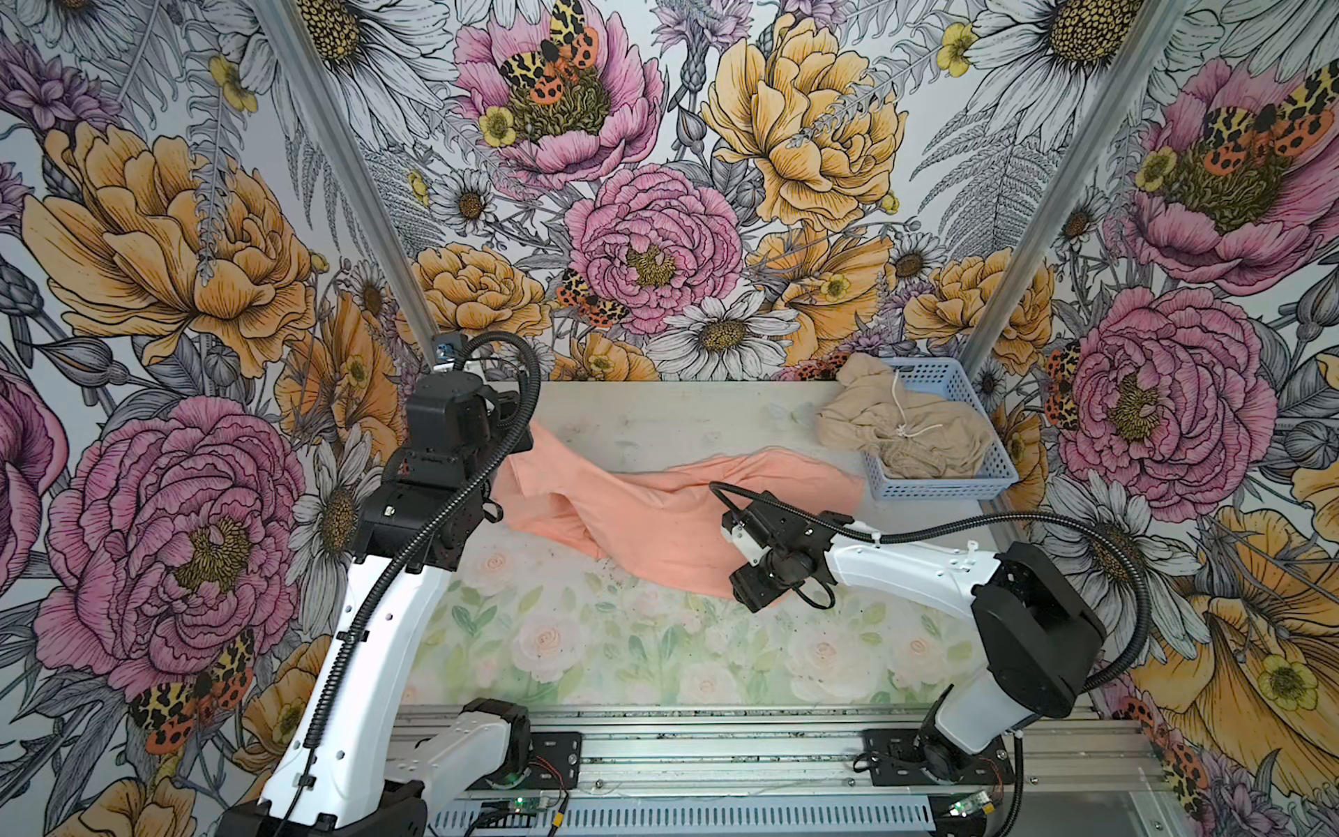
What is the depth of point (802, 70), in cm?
80.0
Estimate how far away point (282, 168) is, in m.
0.756
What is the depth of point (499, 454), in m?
0.426
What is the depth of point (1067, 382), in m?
0.930
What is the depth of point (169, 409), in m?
0.582
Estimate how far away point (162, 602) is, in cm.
57.5
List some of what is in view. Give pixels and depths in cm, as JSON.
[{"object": "green circuit board", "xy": [516, 805], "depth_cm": 72.0}]
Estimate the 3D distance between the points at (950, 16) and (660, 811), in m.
1.175
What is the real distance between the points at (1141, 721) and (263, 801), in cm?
106.9
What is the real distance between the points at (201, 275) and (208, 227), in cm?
6.2
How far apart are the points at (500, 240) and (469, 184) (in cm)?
10.9
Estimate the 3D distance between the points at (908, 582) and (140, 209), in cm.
88.3
